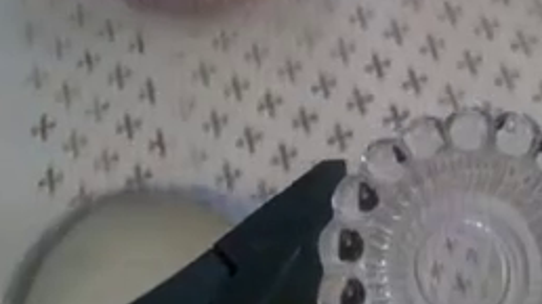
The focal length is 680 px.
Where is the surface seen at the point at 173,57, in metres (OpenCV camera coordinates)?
(-0.027, -0.028, 0.205)

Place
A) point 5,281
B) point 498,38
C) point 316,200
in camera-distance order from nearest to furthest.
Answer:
point 316,200, point 498,38, point 5,281

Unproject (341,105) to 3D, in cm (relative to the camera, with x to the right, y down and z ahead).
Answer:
(2.0, -1.3, 18.7)

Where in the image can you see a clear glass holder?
[469, 267]

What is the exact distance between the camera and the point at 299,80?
192mm

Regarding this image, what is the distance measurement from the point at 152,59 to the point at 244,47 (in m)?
0.028

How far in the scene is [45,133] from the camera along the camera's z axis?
21.0cm

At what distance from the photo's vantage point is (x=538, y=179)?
0.081m

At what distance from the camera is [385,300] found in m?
0.082

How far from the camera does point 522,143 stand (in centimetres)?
8.0

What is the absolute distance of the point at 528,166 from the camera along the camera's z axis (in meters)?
0.081

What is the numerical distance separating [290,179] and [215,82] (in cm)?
3.7

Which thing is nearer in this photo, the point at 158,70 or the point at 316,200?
the point at 316,200

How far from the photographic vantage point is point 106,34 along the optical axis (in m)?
0.213

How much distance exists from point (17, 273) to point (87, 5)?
0.291 feet

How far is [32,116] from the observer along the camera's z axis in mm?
212

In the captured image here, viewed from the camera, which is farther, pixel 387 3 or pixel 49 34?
pixel 49 34

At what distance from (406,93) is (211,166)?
5.7 cm
